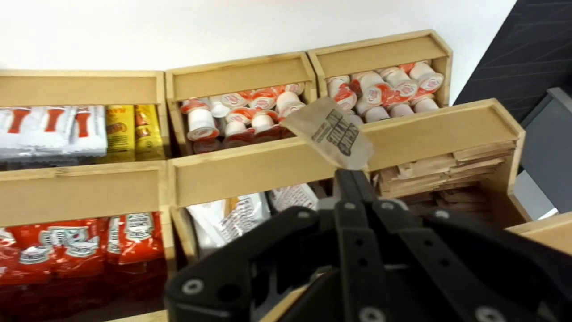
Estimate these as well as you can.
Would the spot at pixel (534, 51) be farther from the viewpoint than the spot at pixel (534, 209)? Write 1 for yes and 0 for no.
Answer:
0
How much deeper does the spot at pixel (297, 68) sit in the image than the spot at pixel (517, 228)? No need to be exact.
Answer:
128 mm
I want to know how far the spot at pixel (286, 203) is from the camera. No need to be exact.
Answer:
312 mm
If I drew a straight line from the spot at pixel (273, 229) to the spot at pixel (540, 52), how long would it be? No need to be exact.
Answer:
2239 mm
